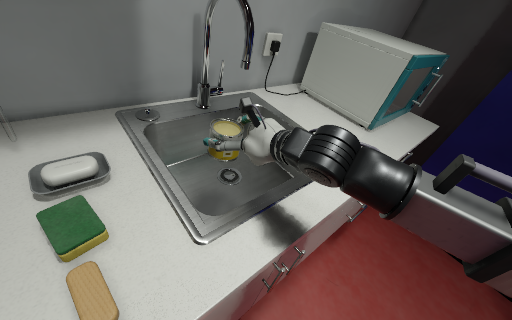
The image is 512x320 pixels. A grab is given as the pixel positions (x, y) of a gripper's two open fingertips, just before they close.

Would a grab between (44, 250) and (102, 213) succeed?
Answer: Yes

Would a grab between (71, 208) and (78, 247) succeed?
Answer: No

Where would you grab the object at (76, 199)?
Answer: [[42, 246], [104, 214]]

